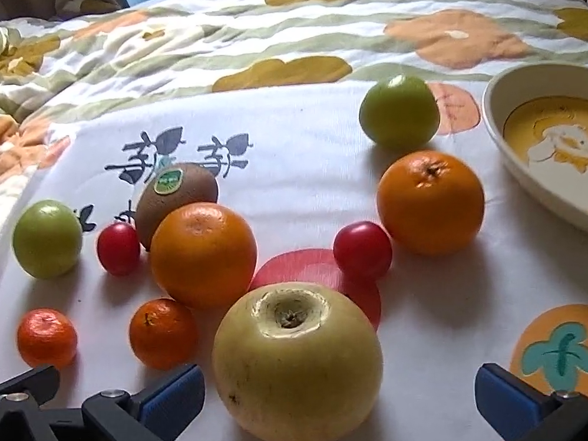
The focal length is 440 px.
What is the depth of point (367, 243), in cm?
23.2
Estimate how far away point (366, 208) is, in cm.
27.8
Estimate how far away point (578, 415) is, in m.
0.077
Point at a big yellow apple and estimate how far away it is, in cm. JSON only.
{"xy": [298, 364], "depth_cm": 15.8}
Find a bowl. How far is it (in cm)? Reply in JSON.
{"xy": [501, 96], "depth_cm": 30.3}
